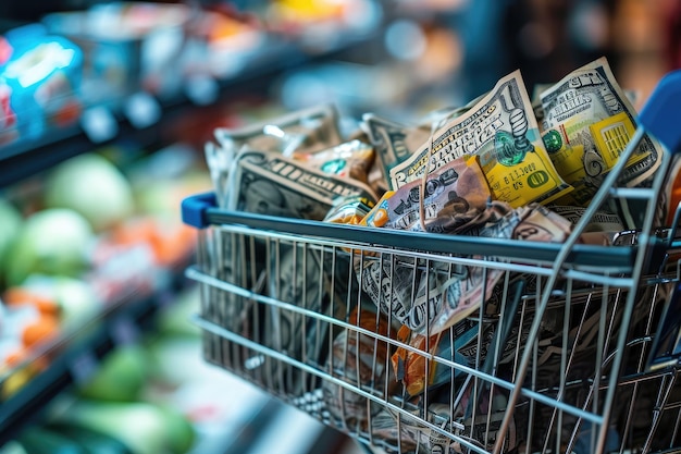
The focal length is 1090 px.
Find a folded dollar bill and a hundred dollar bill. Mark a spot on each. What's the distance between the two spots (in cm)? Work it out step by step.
Folded dollar bill: at (452, 281), depth ~ 78.5 cm
Hundred dollar bill: at (493, 147), depth ~ 84.3 cm
Difference in the image plane ~ 10.7 cm
Depth difference = 84.3 - 78.5 = 5.8 cm
Total distance = sqrt(difference in the image plane**2 + depth difference**2) = sqrt(10.7**2 + 5.8**2) = 12.2 cm
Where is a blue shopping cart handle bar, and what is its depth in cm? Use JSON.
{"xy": [410, 240], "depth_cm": 78.7}
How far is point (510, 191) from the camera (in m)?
0.821
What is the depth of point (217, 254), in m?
0.993
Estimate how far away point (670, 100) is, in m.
0.676
